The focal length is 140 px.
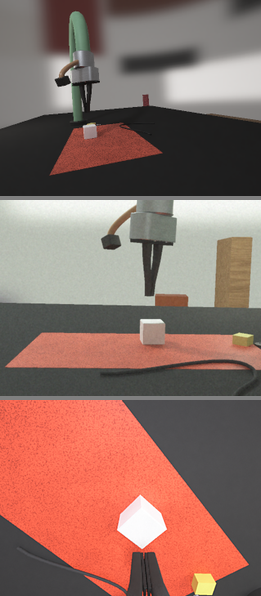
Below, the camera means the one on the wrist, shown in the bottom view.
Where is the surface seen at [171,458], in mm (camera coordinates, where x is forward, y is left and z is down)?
(168, -49, -47)

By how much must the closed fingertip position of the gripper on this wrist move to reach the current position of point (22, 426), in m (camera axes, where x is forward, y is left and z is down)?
(0.045, 0.134, -0.130)

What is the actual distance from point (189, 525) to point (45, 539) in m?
0.225

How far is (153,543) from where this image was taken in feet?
0.709

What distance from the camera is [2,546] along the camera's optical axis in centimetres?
22.8

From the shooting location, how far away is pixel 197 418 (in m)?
0.151

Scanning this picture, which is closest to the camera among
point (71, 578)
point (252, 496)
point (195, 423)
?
point (195, 423)

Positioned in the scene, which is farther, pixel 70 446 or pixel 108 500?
pixel 108 500

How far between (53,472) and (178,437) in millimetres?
160

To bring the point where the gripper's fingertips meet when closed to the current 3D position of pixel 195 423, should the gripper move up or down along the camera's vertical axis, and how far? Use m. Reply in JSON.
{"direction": "up", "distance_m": 0.130}

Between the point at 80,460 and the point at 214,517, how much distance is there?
0.197 metres

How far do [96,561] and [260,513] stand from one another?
257 mm

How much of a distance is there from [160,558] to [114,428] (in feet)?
0.667

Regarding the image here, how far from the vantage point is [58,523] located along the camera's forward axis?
20.7 centimetres

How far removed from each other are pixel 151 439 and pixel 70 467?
104 mm

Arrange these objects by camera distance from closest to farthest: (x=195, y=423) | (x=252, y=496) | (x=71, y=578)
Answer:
(x=195, y=423) < (x=252, y=496) < (x=71, y=578)

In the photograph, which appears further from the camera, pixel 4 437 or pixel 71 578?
pixel 71 578

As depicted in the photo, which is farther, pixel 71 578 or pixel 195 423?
pixel 71 578

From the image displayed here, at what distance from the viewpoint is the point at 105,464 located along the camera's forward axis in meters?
0.172

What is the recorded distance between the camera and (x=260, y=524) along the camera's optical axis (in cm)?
19.8

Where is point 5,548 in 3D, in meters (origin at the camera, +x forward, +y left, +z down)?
(0.229, 0.208, 0.083)

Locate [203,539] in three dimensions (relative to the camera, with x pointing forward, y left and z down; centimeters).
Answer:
(21.0, -11.2, 6.3)

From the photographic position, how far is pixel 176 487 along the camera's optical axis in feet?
0.592

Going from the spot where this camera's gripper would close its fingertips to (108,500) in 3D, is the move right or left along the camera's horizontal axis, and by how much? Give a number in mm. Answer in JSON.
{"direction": "left", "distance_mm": 41}

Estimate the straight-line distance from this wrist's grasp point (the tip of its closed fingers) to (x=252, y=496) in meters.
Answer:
0.174

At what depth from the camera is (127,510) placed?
7.13 inches

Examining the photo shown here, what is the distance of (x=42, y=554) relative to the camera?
231mm
